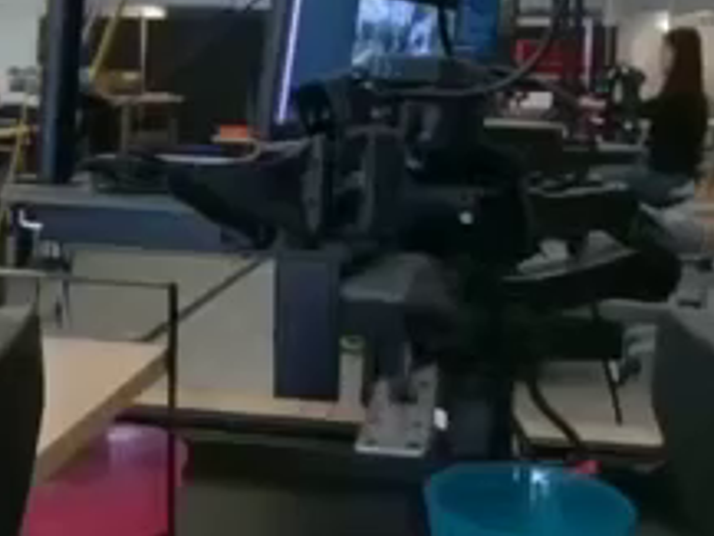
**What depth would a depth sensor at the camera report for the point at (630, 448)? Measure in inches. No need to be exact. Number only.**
31

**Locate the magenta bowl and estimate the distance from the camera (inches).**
(100, 498), 26 inches

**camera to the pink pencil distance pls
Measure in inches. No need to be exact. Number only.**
not in view

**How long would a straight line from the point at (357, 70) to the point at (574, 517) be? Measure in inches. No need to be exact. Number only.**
12

